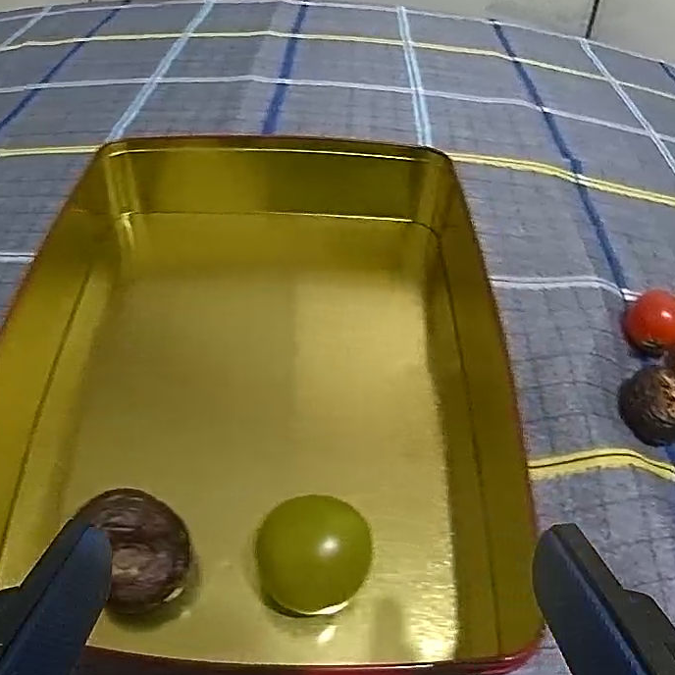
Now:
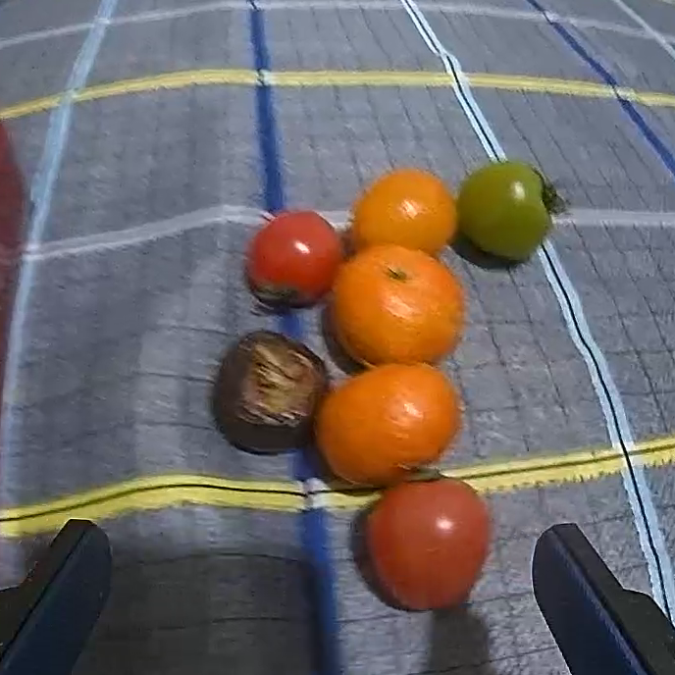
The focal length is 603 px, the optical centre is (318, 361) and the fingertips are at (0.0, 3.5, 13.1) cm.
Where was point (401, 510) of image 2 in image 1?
out of view
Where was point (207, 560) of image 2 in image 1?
[649, 502]
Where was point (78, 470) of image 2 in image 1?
[546, 441]
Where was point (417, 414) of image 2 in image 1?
out of view
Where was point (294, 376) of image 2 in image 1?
out of view
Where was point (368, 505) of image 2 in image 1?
out of view
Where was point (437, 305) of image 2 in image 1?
out of view
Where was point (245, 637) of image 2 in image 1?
out of view
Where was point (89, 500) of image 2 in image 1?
[567, 460]
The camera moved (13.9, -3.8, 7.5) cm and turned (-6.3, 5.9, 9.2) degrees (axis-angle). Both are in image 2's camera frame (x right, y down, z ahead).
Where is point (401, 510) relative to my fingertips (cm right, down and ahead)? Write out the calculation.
Same point in image 1: out of view, so can't triangulate
Depth by eye ≈ 13.6 cm
Right of the camera = (x - centre x) * depth / focal length = (401 - 318) * 13.6 / 603 = 1.9 cm
Down from the camera = (y - centre y) * depth / focal length = (510 - 361) * 13.6 / 603 = 3.4 cm
Offset = (right, down, depth) - fingertips = (1.9, 3.4, 13.6) - (0.0, 3.5, 13.1) = (1.9, -0.1, 0.5) cm
Would the fingertips close on that exact spot? maybe
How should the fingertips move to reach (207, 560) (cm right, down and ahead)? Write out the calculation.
Same point in image 1: (649, 502)
Lens distortion: too large to triangulate
Depth by eye ≈ 14.5 cm
Right of the camera ≈ -2.8 cm
Down from the camera ≈ 5.0 cm
Offset = (right, down, depth) - fingertips = (-2.8, 5.0, 14.5) - (0.0, 3.5, 13.1) = (-2.8, 1.5, 1.4) cm
Would the fingertips close on that exact spot? no
